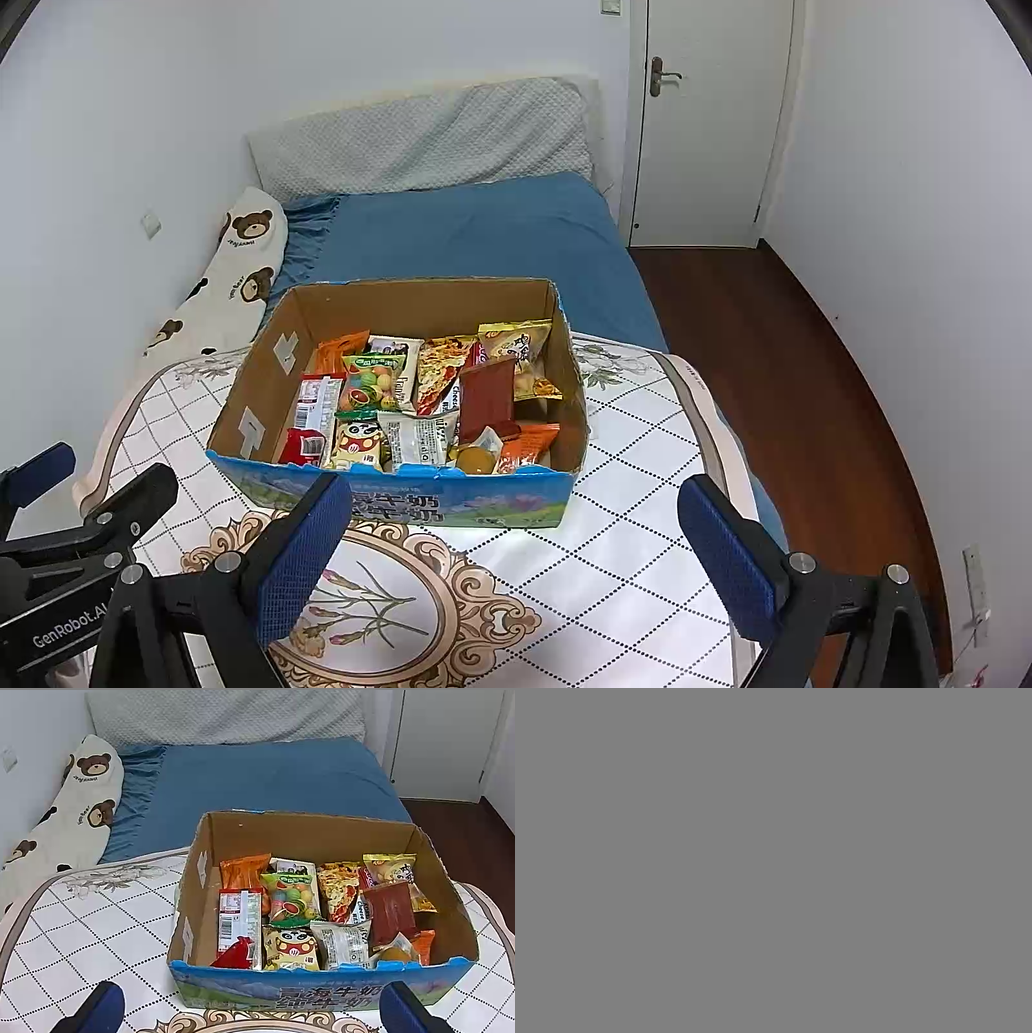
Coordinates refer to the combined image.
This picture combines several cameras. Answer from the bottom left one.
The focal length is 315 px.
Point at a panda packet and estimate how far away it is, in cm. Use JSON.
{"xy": [290, 950], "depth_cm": 35.4}
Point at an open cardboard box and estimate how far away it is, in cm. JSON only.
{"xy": [314, 830], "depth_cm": 44.7}
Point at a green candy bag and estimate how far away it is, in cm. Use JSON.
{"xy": [290, 897], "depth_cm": 39.1}
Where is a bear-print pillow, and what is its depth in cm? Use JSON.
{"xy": [69, 821], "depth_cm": 105.3}
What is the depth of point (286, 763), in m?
1.326
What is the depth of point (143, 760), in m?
1.420
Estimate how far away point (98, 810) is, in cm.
112.3
